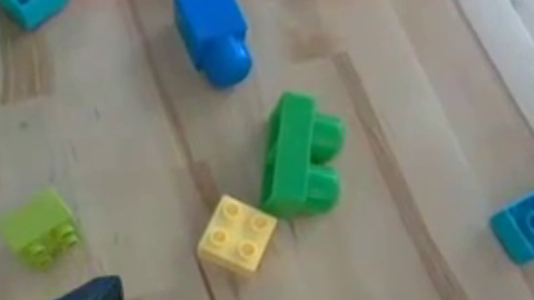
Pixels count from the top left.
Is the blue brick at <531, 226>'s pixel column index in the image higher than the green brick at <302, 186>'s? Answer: yes
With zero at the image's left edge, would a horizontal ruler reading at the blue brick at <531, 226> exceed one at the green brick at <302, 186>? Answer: yes
